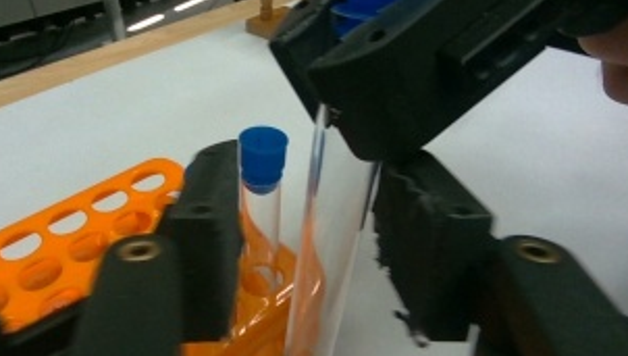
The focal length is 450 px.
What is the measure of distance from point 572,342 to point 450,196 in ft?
0.089

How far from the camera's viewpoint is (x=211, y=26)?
0.584m

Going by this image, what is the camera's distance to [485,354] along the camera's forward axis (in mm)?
74

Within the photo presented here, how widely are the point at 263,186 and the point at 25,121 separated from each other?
0.304 m

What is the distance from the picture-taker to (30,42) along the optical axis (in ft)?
6.162

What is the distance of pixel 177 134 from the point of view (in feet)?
1.158

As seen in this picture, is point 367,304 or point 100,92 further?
point 100,92

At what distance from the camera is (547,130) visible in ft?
1.279

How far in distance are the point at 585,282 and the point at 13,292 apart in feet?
0.645

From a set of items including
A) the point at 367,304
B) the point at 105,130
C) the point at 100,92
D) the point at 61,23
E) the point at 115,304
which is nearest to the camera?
the point at 115,304

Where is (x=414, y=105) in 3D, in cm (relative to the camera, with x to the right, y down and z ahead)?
(1.5, -1.1, 7.2)

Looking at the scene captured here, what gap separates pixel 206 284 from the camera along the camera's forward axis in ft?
0.257

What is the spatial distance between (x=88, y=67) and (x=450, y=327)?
0.505m

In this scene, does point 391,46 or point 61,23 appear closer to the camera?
point 391,46

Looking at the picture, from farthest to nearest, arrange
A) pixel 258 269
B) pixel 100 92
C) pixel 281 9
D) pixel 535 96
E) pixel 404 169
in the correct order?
pixel 281 9, pixel 535 96, pixel 100 92, pixel 258 269, pixel 404 169

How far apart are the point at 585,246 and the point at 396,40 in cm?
28.0

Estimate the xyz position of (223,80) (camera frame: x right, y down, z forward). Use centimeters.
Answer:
(-8.8, -9.4, 42.7)

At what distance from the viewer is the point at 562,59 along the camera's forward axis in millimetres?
502

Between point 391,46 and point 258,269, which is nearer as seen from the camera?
point 391,46

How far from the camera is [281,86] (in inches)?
16.65

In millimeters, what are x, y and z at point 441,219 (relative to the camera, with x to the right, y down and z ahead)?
(19, 6, 72)

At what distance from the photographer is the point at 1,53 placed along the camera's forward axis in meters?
1.791

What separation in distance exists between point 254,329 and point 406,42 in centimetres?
14.1
